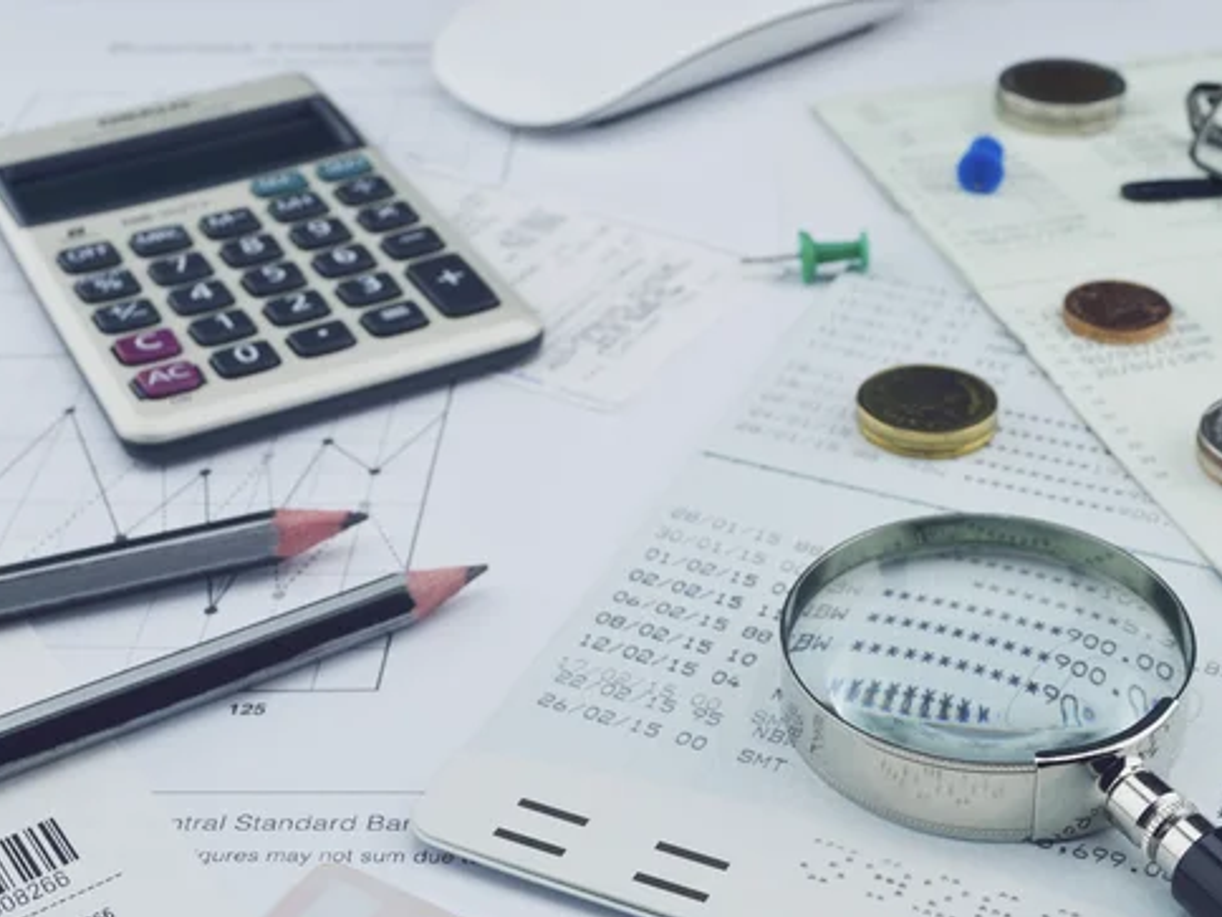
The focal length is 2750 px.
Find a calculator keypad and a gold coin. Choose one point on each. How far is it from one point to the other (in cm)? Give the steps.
Calculator keypad: pixel (266, 281), depth: about 44.8 cm
Gold coin: pixel (927, 410), depth: about 42.7 cm
Gap across the image: about 10.9 cm
Depth gap = 44.8 - 42.7 = 2.1 cm
Distance = sqrt(gap across the image^2 + depth gap^2) = sqrt(10.9^2 + 2.1^2) = 11.1 cm
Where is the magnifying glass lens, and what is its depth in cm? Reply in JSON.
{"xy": [985, 650], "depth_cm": 36.6}
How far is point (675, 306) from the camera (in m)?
0.47
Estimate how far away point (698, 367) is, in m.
0.45
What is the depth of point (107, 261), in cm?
45.4
